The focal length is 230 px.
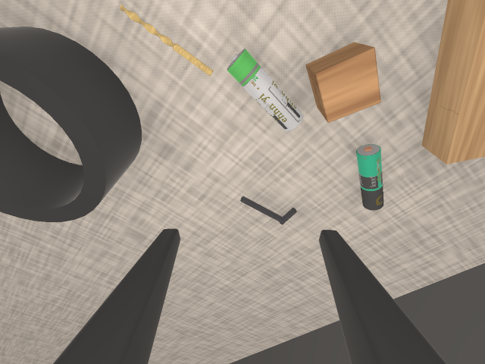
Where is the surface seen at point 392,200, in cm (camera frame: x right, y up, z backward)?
(12.0, -1.5, -18.4)

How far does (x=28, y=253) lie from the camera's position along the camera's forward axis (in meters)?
0.241

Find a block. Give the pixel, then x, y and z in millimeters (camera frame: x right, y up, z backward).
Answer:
[345,81], at (49, 48, -109)

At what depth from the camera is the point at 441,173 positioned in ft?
0.550

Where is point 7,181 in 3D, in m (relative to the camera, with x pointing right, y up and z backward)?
(-0.143, 0.000, -0.140)

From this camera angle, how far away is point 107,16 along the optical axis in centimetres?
11.9

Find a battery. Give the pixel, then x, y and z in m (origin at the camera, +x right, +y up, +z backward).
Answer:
[264, 90], at (0.012, 0.049, -0.124)

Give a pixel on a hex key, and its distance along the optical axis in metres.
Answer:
[268, 211], 0.190 metres

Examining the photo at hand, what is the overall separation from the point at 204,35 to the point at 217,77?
0.86 inches

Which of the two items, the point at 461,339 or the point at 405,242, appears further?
the point at 461,339

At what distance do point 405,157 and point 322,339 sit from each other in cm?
49.0

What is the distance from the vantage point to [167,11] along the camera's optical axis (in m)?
0.117

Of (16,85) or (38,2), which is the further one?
(38,2)

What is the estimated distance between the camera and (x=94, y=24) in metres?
0.121

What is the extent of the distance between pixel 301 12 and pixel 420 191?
154 millimetres

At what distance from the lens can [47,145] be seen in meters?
0.165

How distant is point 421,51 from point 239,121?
0.106m

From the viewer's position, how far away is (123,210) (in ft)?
0.657

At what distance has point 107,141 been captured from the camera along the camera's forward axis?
11.7 centimetres

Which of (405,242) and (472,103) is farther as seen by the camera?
(405,242)
